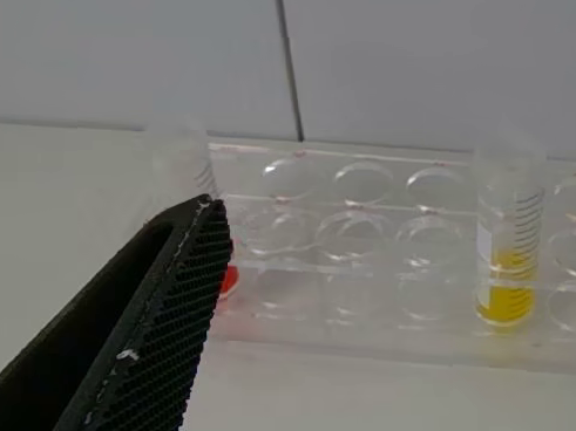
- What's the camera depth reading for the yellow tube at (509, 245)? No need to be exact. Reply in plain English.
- About 13 in from the camera.
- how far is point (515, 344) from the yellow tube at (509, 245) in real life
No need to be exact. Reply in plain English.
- Roughly 3 in.
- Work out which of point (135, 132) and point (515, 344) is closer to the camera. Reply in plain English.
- Point (515, 344) is closest.
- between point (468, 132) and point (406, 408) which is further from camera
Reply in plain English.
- point (468, 132)
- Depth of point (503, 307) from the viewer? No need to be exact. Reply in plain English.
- It's 14 in away.
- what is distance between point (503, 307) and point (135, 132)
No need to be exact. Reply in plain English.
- Around 12 in.
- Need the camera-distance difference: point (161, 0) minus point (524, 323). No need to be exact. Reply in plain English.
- Something like 5 in.
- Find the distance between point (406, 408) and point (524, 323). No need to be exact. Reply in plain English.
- Straight line: 3 in.
